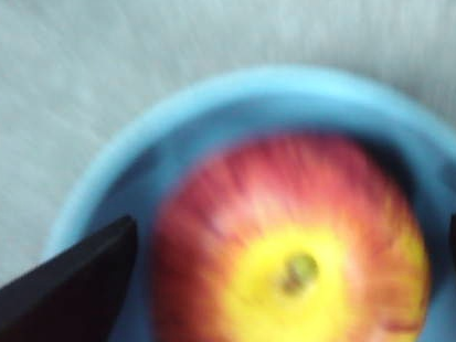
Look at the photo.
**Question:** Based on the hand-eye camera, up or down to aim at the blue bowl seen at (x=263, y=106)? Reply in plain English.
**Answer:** Direction: up.

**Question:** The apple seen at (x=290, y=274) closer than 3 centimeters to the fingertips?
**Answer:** yes

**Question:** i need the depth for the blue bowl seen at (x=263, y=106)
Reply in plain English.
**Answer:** Roughly 14 centimeters from the viewpoint.

